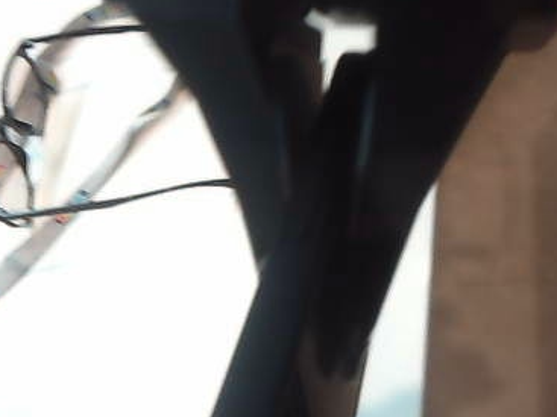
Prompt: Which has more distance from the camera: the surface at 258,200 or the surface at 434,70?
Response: The surface at 258,200.

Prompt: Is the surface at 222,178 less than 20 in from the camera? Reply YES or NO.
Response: YES.

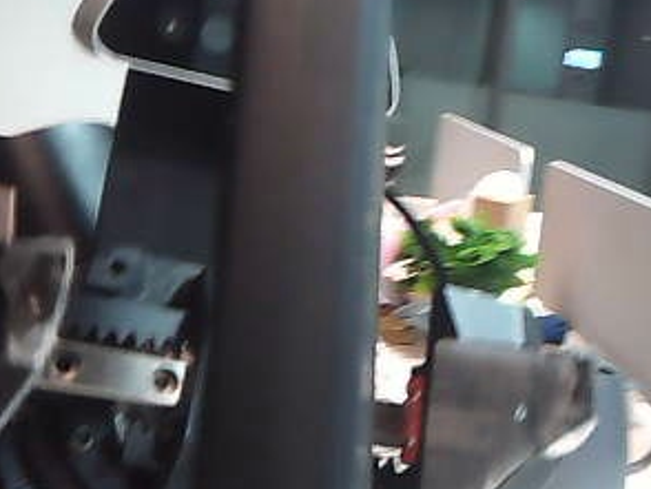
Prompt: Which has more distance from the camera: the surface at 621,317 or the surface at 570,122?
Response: The surface at 570,122.

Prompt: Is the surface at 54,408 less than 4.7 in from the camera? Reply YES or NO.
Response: NO.

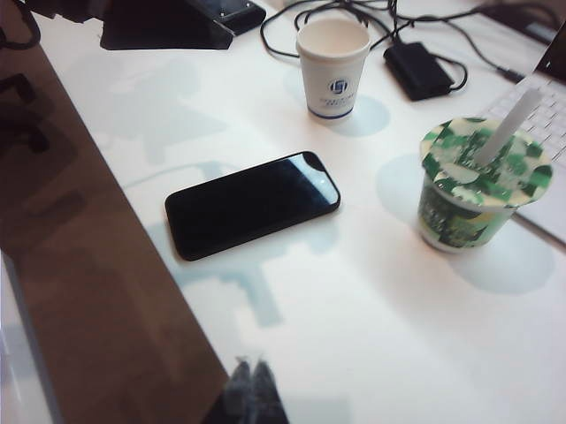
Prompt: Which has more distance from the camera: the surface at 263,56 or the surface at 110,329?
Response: The surface at 110,329.

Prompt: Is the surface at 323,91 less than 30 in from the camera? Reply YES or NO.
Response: YES.

